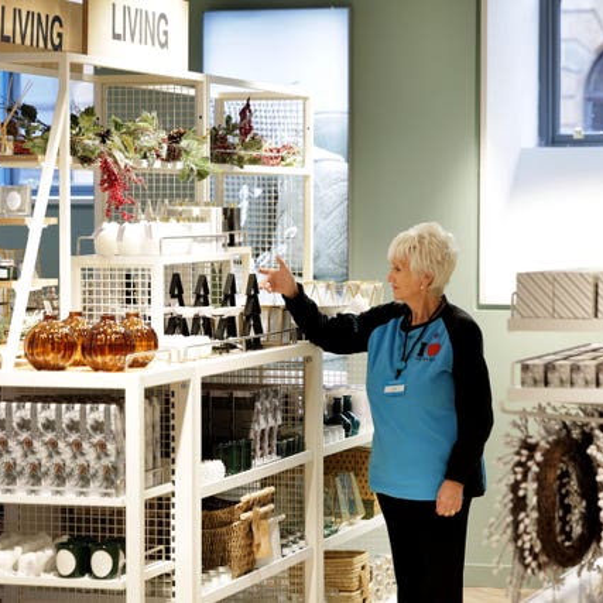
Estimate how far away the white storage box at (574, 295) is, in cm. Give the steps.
Edge pixels: (574, 271), (574, 319)
True size ≈ 13.4 cm
Size in pixels = 319 − 271 = 48 px
Focal length ≈ 1500 px
Depth = focal length × true size / size in pixels = 1500 × 13.4 / 48 = 418.8 cm
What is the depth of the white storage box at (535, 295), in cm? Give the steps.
Edge pixels: (533, 271), (533, 318)
True size ≈ 13.2 cm
Size in pixels = 318 − 271 = 47 px
Depth = focal length × true size / size in pixels = 1500 × 13.2 / 47 = 421.3 cm
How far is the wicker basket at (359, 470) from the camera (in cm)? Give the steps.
Edge pixels: (364, 445), (365, 518)
True size ≈ 31.0 cm
Size in pixels = √((365 − 364)² + (518 − 445)²) = 73 px
Depth = focal length × true size / size in pixels = 1500 × 31.0 / 73 = 637.0 cm
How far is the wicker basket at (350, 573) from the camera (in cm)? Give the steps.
Edge pixels: (347, 549), (347, 602)
True size ≈ 21.7 cm
Size in pixels = 602 − 549 = 53 px
Depth = focal length × true size / size in pixels = 1500 × 21.7 / 53 = 614.2 cm
